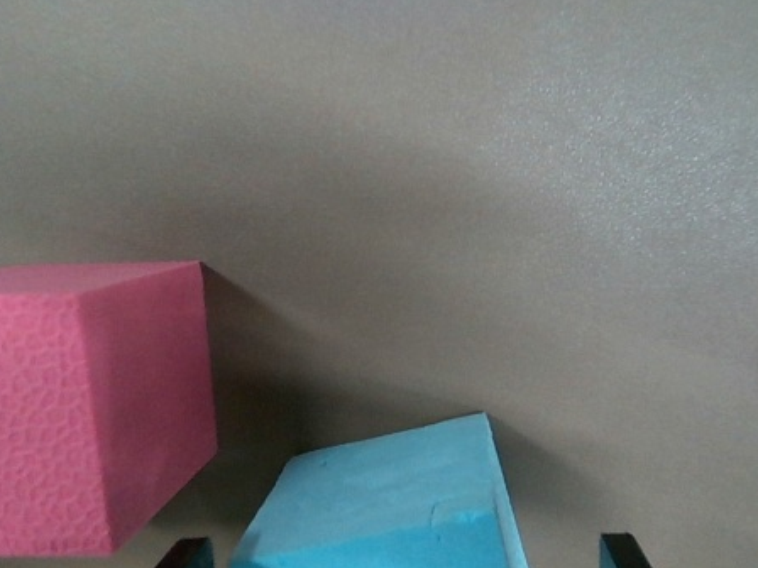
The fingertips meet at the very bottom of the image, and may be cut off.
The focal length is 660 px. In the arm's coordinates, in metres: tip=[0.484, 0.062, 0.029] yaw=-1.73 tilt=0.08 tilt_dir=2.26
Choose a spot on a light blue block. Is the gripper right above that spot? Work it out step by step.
Light blue block: at (378, 567)
Spot straight below the gripper: (409, 545)
Error right in the image ≈ -0.004 m
Error up in the image ≈ 0.010 m, after correcting for the viewing angle (in raw pixels, the point is below the landing spot)
Image right, in the arm's axes = (cos(yaw), sin(yaw)) = (cos(-1.73), sin(-1.73)) = (-0.159, -0.987)
Image up, in the arm's axes = (-sin(yaw), cos(yaw)) = (0.987, -0.159)
Move = error right × image right + error up × image up = -0.004 × (-0.159, -0.987) + 0.010 × (0.987, -0.159) = (0.011, 0.002) m
Target = tip + move = (0.484, 0.062) + (0.011, 0.002) = (0.495, 0.064) m
Length of the move = √(0.011² + 0.002²) = 0.011 m
Lined up (within 0.02 m)? 0.011 < 0.02, so yes
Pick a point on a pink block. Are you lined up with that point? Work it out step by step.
Pink block: at (63, 413)
Spot straight below the gripper: (409, 545)
Error right in the image ≈ -0.068 m
Error up in the image ≈ 0.043 m
Image right, in the arm's axes = (cos(yaw), sin(yaw)) = (cos(-1.73), sin(-1.73)) = (-0.159, -0.987)
Image up, in the arm's axes = (-sin(yaw), cos(yaw)) = (0.987, -0.159)
Move = error right × image right + error up × image up = -0.068 × (-0.159, -0.987) + 0.043 × (0.987, -0.159) = (0.053, 0.060) m
Target = tip + move = (0.484, 0.062) + (0.053, 0.060) = (0.537, 0.122) m
Length of the move = √(0.053² + 0.060²) = 0.080 m
Lined up (within 0.02 m)? 0.080 ≥ 0.02, so no
